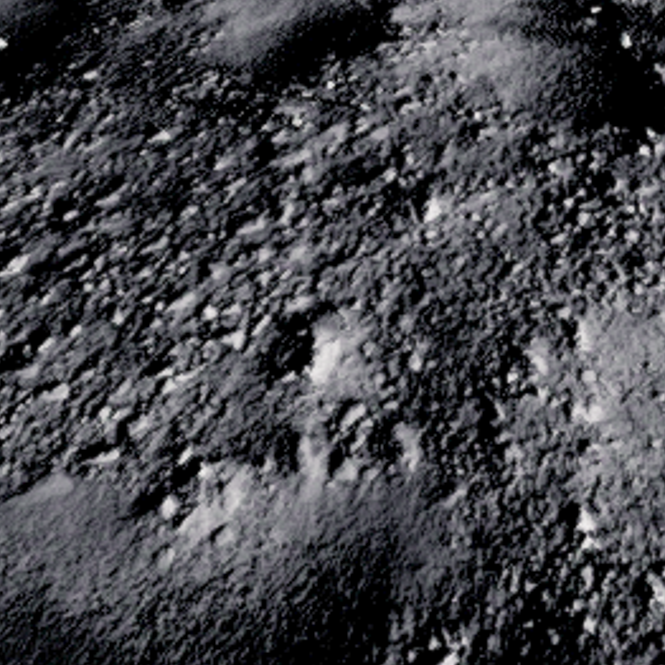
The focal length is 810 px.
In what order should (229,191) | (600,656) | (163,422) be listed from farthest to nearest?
(229,191) > (163,422) > (600,656)

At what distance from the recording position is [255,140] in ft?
7.94

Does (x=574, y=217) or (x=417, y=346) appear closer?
(x=417, y=346)

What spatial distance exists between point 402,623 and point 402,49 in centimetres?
194

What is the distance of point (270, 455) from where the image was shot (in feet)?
5.61

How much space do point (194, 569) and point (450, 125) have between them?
1480mm

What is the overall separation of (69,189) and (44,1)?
4.43 feet

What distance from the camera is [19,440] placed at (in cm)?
177

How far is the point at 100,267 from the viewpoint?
6.86 feet

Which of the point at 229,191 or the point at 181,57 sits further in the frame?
the point at 181,57

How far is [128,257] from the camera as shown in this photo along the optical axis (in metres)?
2.11

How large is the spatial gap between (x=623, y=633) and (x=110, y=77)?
2.25 metres

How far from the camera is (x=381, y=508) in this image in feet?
5.33

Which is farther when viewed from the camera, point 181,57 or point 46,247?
point 181,57

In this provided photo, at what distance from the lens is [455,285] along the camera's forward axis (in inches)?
78.2

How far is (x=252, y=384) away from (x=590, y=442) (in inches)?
27.9

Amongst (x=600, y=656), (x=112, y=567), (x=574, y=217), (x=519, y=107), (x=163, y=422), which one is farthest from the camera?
(x=519, y=107)

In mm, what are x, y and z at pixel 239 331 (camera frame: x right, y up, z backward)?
(-212, 17, -1923)

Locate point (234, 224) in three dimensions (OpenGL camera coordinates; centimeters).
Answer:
(-26, 30, -217)

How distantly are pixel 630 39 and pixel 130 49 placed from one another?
5.98 ft

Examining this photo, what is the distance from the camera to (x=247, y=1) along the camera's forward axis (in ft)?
10.1

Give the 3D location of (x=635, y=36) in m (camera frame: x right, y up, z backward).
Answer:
(1.10, 1.07, -2.75)

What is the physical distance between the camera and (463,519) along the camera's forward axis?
160 cm
